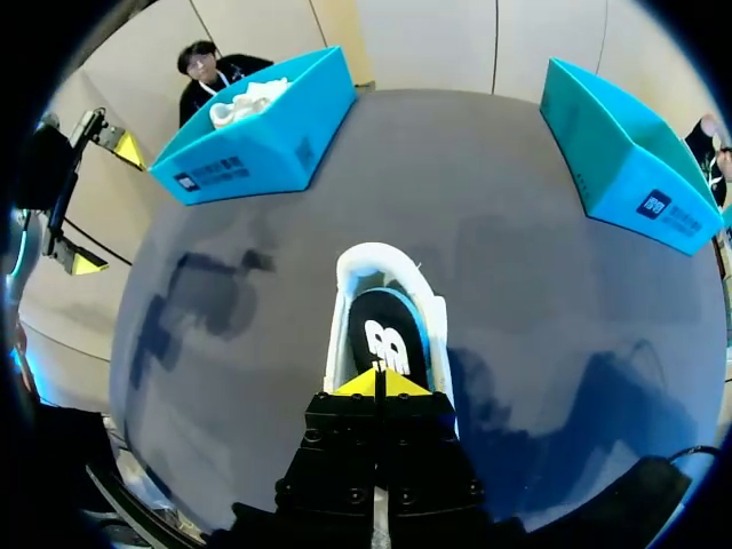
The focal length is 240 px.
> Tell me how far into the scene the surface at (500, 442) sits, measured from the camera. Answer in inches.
7 inches
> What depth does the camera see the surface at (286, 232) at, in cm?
30 centimeters
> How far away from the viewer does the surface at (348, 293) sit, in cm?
15 centimeters
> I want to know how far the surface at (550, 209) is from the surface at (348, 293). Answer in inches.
11 inches
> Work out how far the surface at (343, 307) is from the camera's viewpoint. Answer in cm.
15 centimeters
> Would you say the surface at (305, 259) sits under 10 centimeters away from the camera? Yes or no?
No
